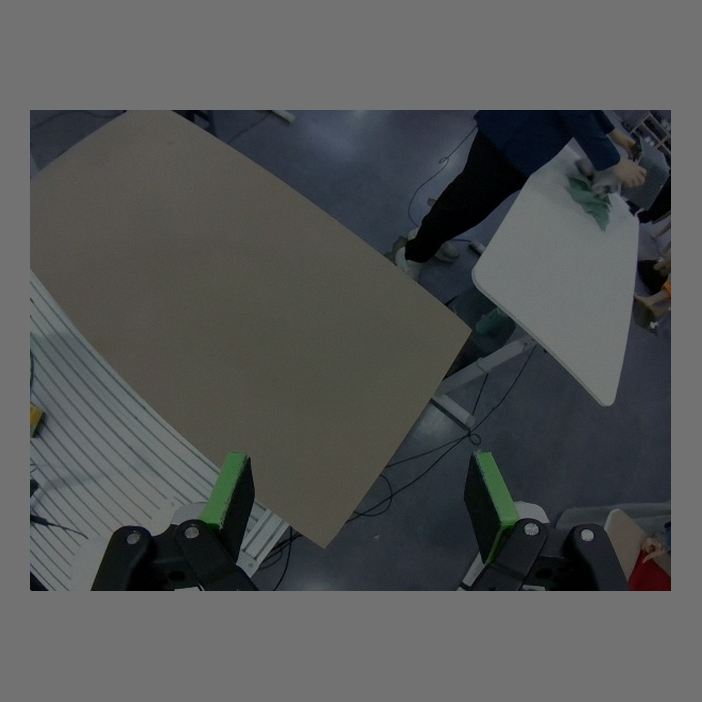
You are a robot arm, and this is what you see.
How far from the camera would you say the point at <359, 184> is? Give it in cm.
In camera coordinates, the point at <359, 184> has a depth of 215.4 cm.
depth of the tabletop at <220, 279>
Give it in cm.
Measured from the camera, the tabletop at <220, 279> is 77.5 cm away.
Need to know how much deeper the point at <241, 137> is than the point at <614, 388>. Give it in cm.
Seen from the camera, the point at <241, 137> lies further off than the point at <614, 388> by about 108.6 cm.
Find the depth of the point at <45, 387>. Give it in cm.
The z-distance from the camera to the point at <45, 387> is 71.4 cm.
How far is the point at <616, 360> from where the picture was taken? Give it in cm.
The point at <616, 360> lies at roughly 103.9 cm from the camera.
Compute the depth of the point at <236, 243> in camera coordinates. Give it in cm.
The estimated depth of the point at <236, 243> from the camera is 81.3 cm.
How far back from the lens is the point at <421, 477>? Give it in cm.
Relative to the camera, the point at <421, 477> sits at a depth of 166.4 cm.
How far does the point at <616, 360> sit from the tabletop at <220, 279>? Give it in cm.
The segment joining the tabletop at <220, 279> and the point at <616, 360> has a length of 117.8 cm.
